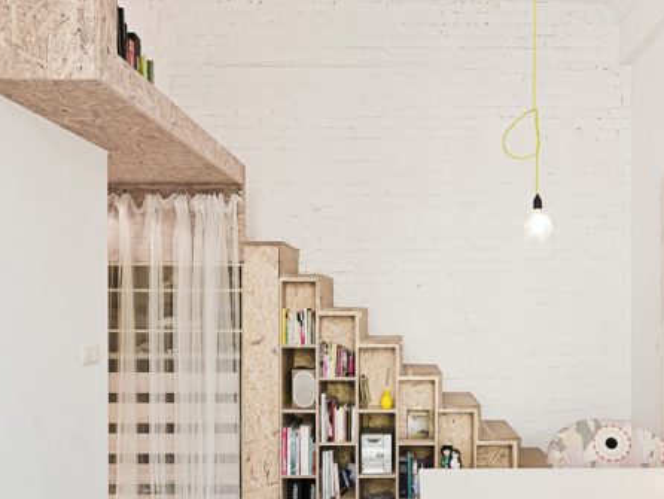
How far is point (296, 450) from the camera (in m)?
4.465
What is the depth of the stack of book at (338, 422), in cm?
447.7
